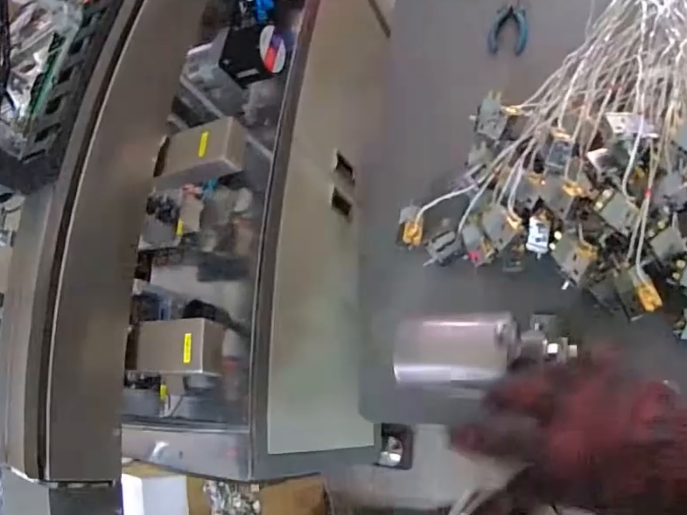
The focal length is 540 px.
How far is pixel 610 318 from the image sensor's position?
55.1 cm

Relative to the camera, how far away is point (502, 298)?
0.624 metres

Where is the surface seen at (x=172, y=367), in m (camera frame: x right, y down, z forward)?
(-0.222, 0.133, 0.645)

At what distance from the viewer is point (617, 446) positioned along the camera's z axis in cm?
24.7

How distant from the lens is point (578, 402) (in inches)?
11.15

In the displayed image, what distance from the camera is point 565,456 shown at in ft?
0.887

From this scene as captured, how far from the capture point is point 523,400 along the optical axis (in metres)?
0.321

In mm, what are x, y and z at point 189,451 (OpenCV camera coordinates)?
(-362, 412, 1102)

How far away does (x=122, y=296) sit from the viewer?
26.61 inches

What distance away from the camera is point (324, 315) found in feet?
3.609

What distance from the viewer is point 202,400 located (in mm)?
906

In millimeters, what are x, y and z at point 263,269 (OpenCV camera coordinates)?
(-137, 20, 903)
